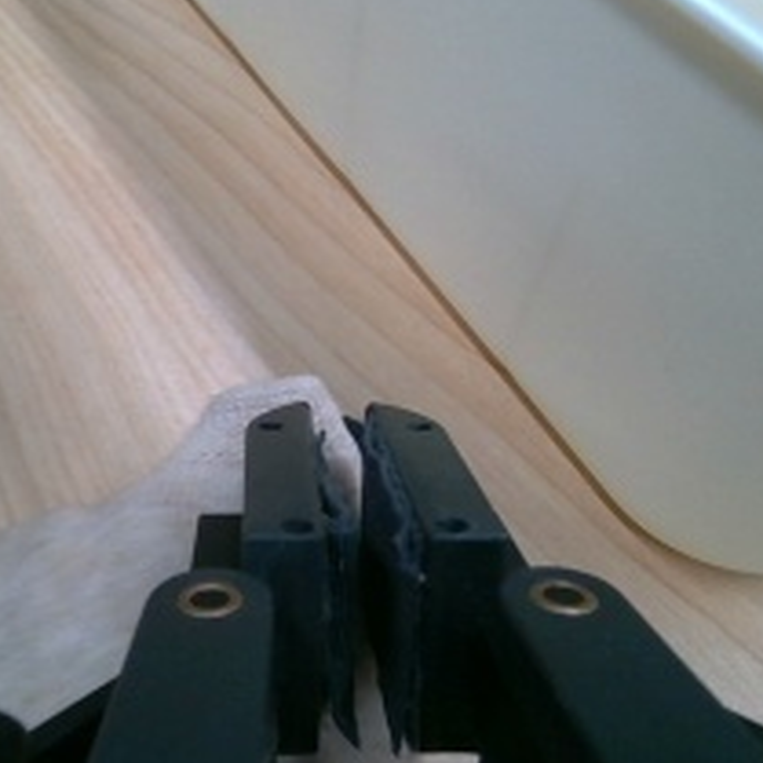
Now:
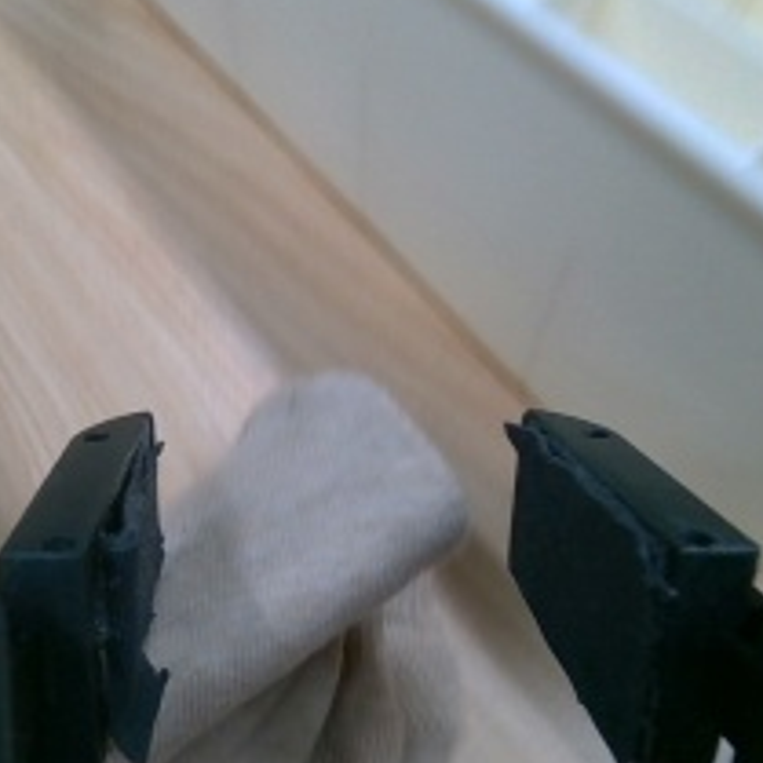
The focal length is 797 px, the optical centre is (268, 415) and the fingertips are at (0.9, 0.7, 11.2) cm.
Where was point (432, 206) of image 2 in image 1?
[417, 146]
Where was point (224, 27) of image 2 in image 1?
out of view
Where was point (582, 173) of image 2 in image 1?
[589, 76]
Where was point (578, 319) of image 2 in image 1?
[571, 275]
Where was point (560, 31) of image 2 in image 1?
out of view
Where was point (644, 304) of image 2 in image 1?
[649, 246]
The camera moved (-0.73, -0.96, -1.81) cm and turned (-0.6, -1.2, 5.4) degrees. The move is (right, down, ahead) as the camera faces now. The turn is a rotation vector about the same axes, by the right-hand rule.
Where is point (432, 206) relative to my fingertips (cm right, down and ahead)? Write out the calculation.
Match in image 1: (417, 146)
Lens distortion: small
With the camera's turn undone = (417, 146) rotated by (0.6, 1.2, -5.4) degrees = (408, 122)
Shift in y = 122 - 206 = -84 px
Pixels from centre = 122 - 415 = -293 px
Depth = (focal length * move down - pixels from centre * move ahead) / shift = (797 * (-0.96) - (-293) * (-1.81)) / (-84) = (-765.12 - 530.33) / (-84) = -1295.45 / (-84) = 15.4 cm
Right of the camera = (x - centre x) * depth / focal length = (432 - 268) * 15.4 / 797 = 3.2 cm
Down from the camera = (y - centre y) * depth / focal length = (206 - 415) * 15.4 / 797 = -4.0 cm
From the fingertips = (right, down, depth) - fingertips = (3.2, -4.0, 15.4) - (0.9, 0.7, 11.2) = (2.3, -4.7, 4.2) cm
Between the fingers? no
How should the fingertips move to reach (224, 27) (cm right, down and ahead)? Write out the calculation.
Match in image 1: out of view, so can't triangulate
Estimated depth: about 20.3 cm
Right of the camera = (x - centre x) * depth / focal length = (224 - 268) * 20.3 / 797 = -1.1 cm
Down from the camera = (y - centre y) * depth / focal length = (27 - 415) * 20.3 / 797 = -9.9 cm
From the fingertips = (right, down, depth) - fingertips = (-1.1, -9.9, 20.3) - (0.9, 0.7, 11.2) = (-2.0, -10.6, 9.1) cm
Between the fingers? no
